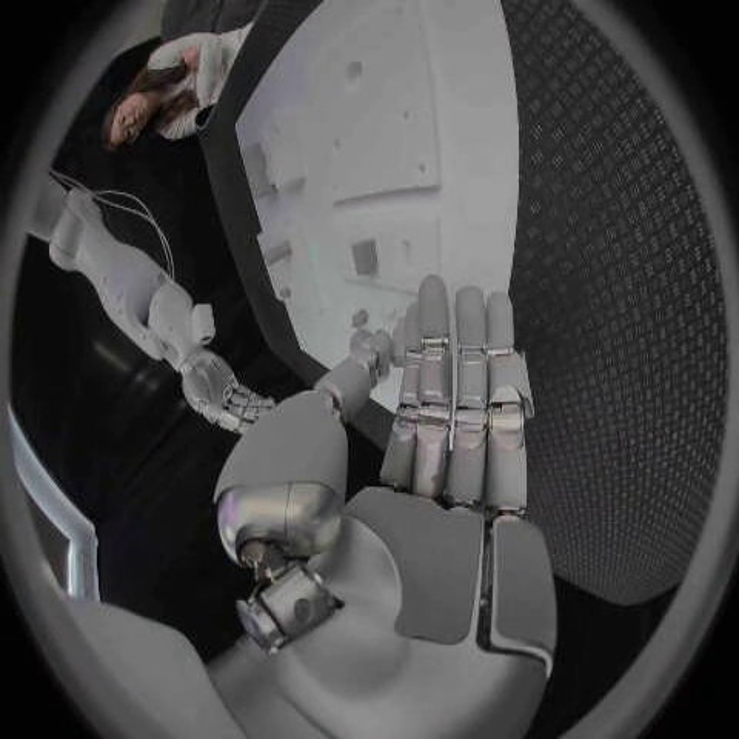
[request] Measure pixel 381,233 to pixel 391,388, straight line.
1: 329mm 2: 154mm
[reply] 2
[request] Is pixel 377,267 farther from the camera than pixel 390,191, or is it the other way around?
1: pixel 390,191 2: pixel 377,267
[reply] 2
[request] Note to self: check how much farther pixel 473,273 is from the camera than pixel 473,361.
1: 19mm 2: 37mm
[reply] 2
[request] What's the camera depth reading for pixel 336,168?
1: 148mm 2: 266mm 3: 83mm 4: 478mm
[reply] 1
